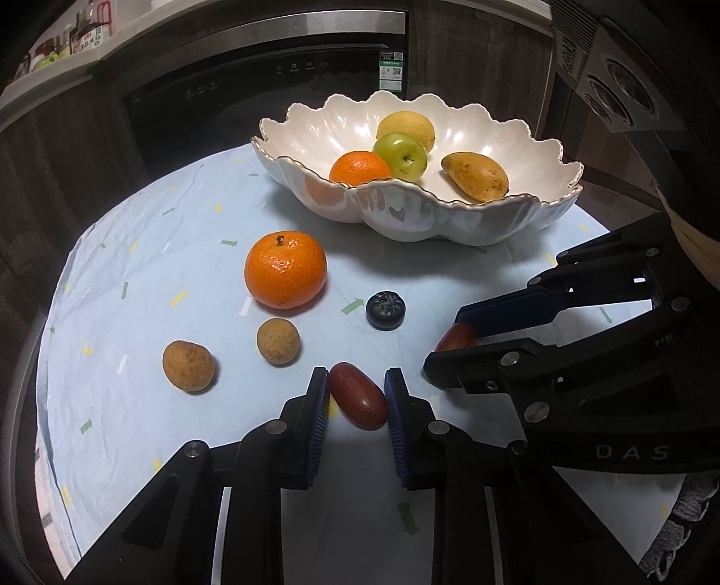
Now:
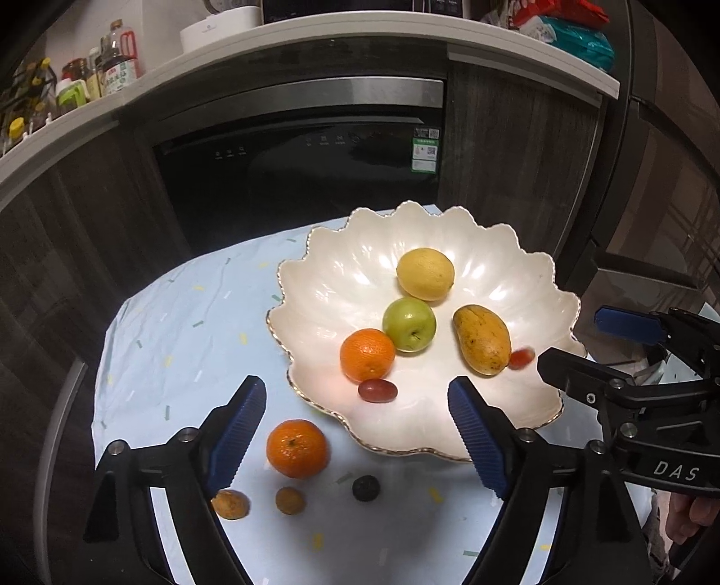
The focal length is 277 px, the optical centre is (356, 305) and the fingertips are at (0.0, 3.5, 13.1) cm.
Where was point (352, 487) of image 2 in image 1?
[366, 311]
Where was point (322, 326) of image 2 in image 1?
[305, 165]
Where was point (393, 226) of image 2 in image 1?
[367, 109]
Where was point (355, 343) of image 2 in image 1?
[347, 159]
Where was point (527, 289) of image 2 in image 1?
[508, 146]
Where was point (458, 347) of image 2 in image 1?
[452, 182]
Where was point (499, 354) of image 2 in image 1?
[496, 173]
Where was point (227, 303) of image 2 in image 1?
[201, 191]
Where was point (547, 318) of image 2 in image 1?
[535, 162]
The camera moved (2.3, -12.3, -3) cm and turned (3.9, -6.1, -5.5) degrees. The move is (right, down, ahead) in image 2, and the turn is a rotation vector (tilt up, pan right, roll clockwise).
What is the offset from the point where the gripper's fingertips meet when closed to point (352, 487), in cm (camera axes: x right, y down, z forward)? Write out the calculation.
In image 1: (366, 311)
Lens distortion: too large to triangulate
Estimated depth ~ 17.4 cm
Right of the camera ~ -0.3 cm
Down from the camera ~ 13.5 cm
Offset = (right, down, depth) - fingertips = (-0.3, 13.5, 17.4) - (0.0, 3.5, 13.1) = (-0.3, 10.0, 4.3) cm
Would closing now pinch that exact spot? no
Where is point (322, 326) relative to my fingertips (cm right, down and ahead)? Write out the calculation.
In image 1: (305, 165)
Lens distortion: too large to triangulate
Estimated depth ~ 26.0 cm
Right of the camera = (x - centre x) * depth / focal length = (322 - 356) * 26.0 / 277 = -3.2 cm
Down from the camera = (y - centre y) * depth / focal length = (326 - 305) * 26.0 / 277 = 2.0 cm
Offset = (right, down, depth) - fingertips = (-3.2, 2.0, 26.0) - (0.0, 3.5, 13.1) = (-3.2, -1.5, 12.9) cm
Would closing now pinch that exact spot? no
